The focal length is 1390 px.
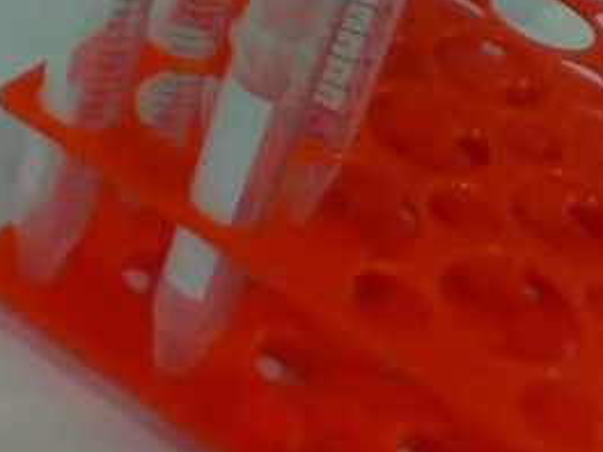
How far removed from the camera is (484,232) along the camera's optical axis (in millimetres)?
279

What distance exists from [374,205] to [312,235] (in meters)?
0.022

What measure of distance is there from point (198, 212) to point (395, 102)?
101mm

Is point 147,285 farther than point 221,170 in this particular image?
Yes

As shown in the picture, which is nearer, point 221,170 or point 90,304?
point 221,170

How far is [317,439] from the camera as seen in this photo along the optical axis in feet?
0.924

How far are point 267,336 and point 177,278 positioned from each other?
41 millimetres

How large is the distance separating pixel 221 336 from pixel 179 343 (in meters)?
0.020

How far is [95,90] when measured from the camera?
0.253 metres

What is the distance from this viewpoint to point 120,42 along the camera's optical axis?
247mm

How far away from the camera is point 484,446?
29.4cm

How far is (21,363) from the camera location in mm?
282

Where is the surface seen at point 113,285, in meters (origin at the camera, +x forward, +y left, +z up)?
(0.295, 0.039, -0.012)

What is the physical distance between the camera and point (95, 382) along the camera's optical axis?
28.5 centimetres

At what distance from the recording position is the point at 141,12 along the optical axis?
24.5cm

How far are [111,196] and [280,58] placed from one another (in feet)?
0.294

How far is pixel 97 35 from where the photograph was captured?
245mm

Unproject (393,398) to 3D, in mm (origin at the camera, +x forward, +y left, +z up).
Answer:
(295, -19, -36)

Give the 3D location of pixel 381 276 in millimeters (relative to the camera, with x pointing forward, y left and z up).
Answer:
(254, -15, -9)

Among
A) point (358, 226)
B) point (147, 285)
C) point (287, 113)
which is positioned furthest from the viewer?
point (147, 285)

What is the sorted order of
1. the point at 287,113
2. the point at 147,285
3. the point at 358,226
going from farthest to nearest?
the point at 147,285, the point at 358,226, the point at 287,113

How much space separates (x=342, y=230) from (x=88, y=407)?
2.50 inches
